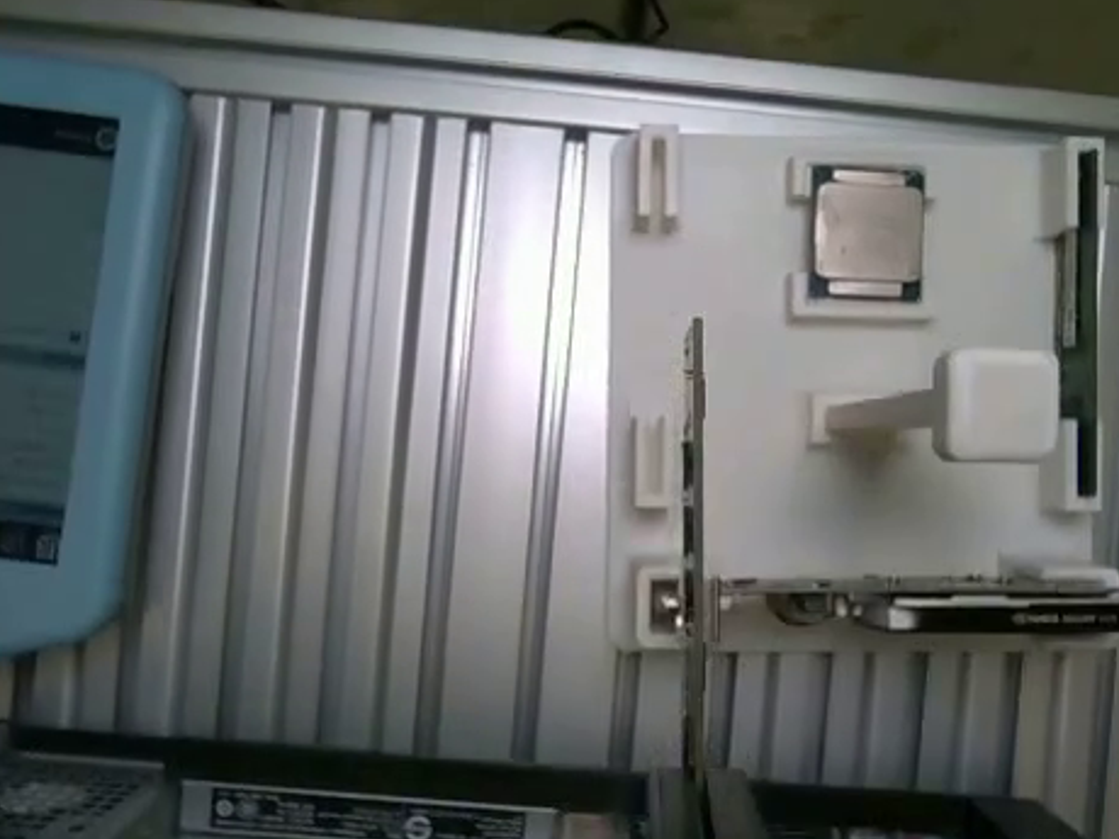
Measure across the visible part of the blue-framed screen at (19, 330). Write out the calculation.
Actual span ≈ 21.8 cm
Edges: (19, 54), (19, 652)
Span in the image = 652 - 54 = 598 px
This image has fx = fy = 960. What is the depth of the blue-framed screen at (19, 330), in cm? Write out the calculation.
Distance from the camera = focal length * actual span / span in the image = 960 * 21.8 / 598 = 35.0 cm
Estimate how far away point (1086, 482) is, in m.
0.367
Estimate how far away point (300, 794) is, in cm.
36.5
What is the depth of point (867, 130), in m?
0.397
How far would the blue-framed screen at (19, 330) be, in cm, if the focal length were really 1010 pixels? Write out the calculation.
Distance from the camera = focal length * actual span / span in the image = 1010 * 21.8 / 598 = 36.8 cm
